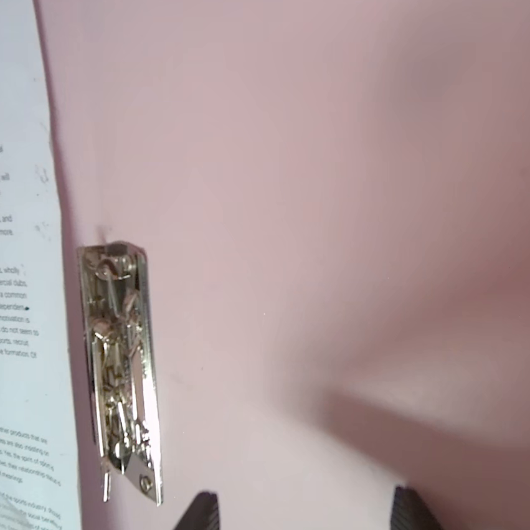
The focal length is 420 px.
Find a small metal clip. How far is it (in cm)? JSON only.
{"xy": [113, 265], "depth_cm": 14.4}
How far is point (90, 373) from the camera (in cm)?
16.6
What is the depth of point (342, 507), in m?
0.103
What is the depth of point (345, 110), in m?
0.082
